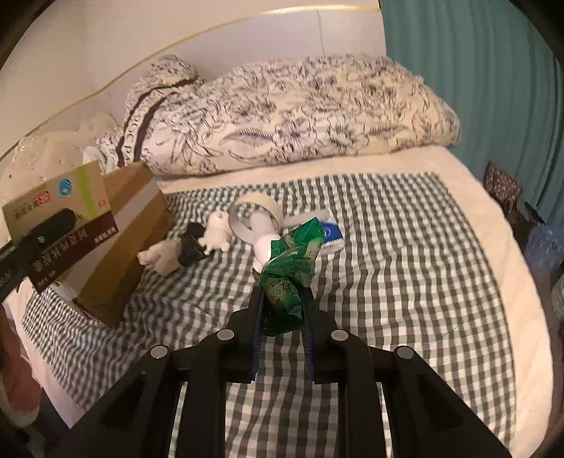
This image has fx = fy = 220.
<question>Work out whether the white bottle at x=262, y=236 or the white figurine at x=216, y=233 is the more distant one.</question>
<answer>The white figurine is the farther one.</answer>
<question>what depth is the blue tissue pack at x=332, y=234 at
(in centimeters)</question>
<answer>The blue tissue pack at x=332, y=234 sits about 30.7 centimeters away.</answer>
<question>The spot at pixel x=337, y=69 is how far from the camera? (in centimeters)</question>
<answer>Approximately 57.7 centimeters.</answer>
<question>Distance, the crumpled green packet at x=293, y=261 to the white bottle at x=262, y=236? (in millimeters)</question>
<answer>Just about 183 millimeters.</answer>
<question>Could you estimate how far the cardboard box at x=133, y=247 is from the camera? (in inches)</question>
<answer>12.3 inches.</answer>
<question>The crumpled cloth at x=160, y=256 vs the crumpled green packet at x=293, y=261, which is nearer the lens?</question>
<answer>Going with the crumpled green packet.</answer>
